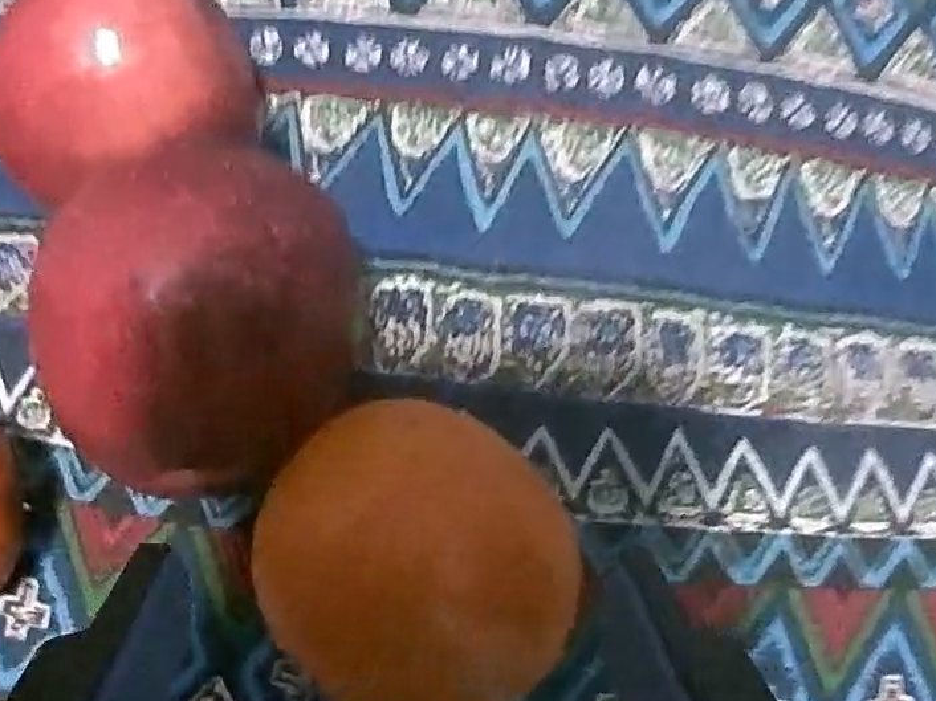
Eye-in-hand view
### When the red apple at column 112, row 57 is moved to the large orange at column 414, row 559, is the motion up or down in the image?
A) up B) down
B)

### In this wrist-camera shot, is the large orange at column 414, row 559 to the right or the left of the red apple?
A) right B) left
A)

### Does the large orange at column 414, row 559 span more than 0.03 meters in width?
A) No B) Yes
B)

